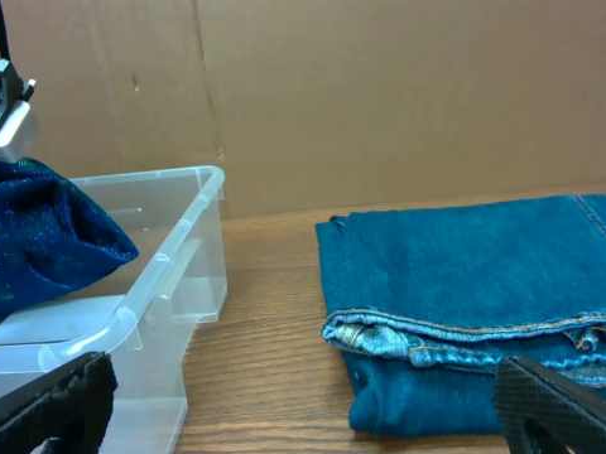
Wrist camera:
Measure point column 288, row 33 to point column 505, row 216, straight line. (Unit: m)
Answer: 0.36 meters
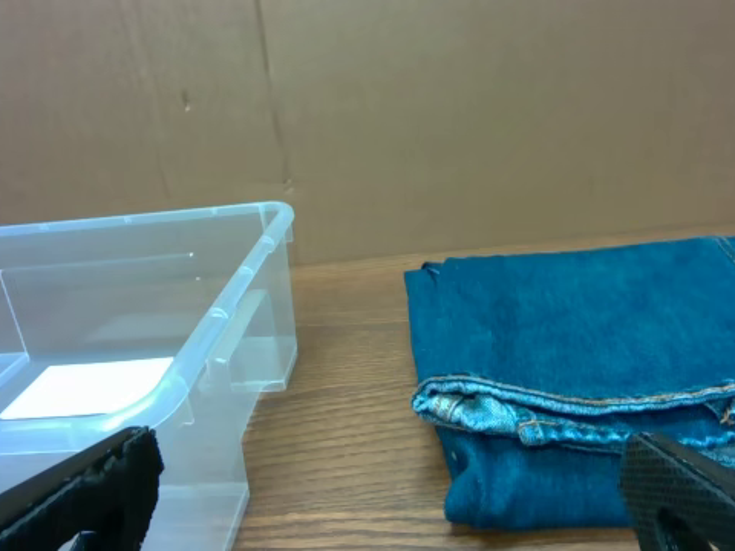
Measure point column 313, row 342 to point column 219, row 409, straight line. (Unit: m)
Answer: 0.21 meters
